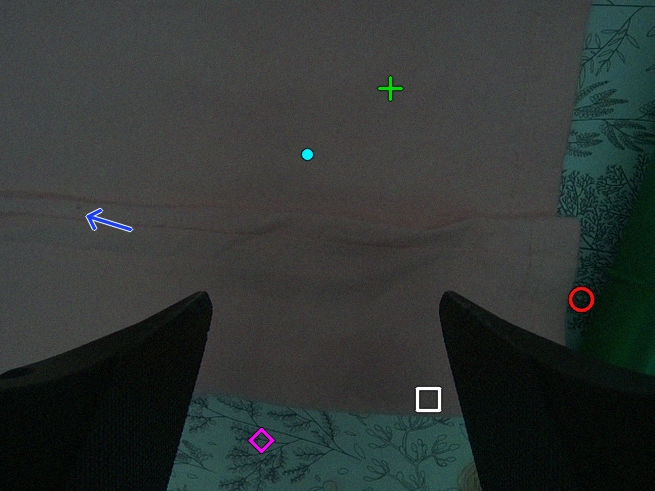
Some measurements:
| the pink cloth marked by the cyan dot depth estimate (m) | 0.212 |
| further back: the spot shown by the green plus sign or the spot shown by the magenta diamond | spot shown by the magenta diamond |
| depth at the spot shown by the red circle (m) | 0.217 |
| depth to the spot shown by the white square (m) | 0.232 |
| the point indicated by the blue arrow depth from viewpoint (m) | 0.223 |
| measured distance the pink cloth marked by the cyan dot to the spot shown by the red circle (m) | 0.168 |
